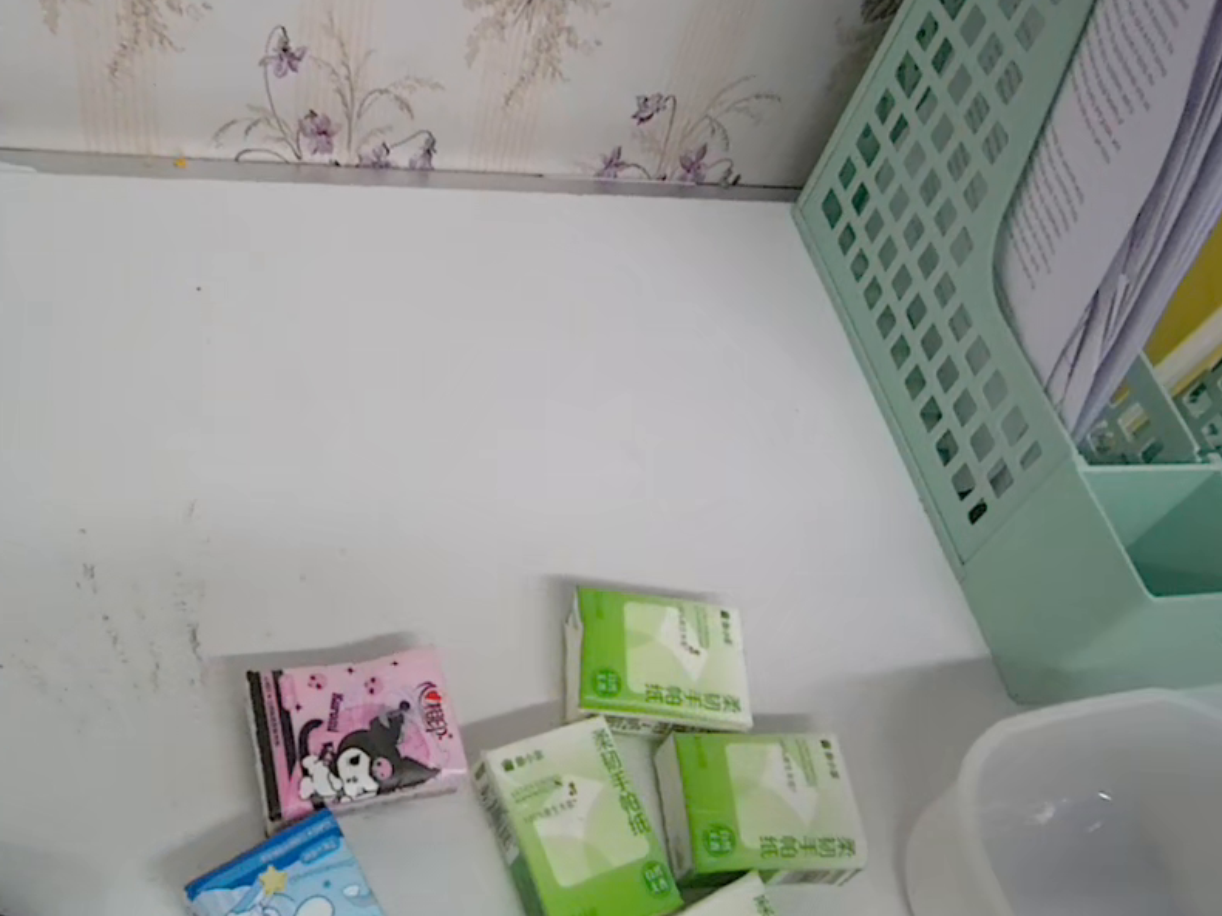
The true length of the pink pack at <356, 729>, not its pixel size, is 7.1 centimeters.
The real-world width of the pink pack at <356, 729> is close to 4.9 centimeters.
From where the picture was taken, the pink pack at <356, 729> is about 37.9 centimeters away.
